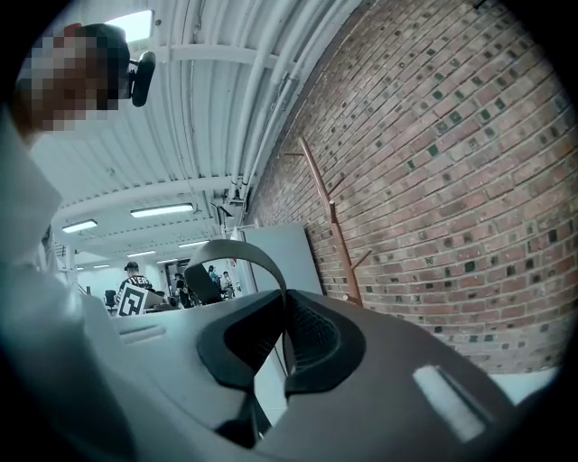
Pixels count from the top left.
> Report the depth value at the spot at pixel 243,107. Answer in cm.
93.7
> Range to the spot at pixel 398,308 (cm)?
53.1
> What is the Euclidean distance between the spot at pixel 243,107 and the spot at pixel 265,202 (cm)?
134.8
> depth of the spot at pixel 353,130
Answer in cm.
62.5
